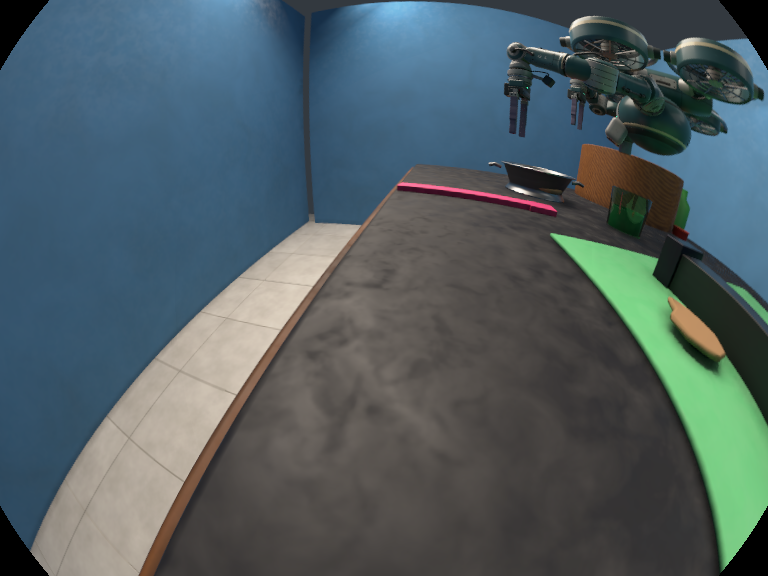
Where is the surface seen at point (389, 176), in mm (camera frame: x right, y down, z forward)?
(53, -1083, 2431)

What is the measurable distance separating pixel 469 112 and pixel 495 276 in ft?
7.778

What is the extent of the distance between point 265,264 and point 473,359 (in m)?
2.055

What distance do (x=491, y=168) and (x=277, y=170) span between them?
1964 mm

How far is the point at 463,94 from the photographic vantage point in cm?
188.0

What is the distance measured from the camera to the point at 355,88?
2008 mm

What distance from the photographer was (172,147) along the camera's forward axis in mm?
970

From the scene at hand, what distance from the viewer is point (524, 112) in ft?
1.787

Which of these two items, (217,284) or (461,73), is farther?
(461,73)

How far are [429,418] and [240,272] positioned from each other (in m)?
2.010

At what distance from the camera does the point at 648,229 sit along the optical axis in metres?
0.723

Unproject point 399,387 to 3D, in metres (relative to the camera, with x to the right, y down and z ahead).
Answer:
(0.011, 0.068, 0.173)

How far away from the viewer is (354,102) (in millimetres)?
2087

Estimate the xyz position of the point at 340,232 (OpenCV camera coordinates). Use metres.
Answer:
(-0.429, -0.547, 2.561)

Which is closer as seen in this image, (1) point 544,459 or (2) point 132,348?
(1) point 544,459

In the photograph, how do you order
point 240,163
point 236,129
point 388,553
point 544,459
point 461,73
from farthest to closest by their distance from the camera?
point 461,73, point 240,163, point 236,129, point 544,459, point 388,553

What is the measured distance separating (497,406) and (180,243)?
165.1 cm

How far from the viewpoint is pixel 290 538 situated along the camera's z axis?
0.273 feet

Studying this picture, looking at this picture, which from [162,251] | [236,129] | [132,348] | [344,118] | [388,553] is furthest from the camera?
[344,118]

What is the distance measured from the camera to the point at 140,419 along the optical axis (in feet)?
2.372

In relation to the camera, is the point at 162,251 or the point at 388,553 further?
the point at 162,251

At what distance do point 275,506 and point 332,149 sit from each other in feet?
9.048

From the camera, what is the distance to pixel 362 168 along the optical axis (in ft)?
7.979
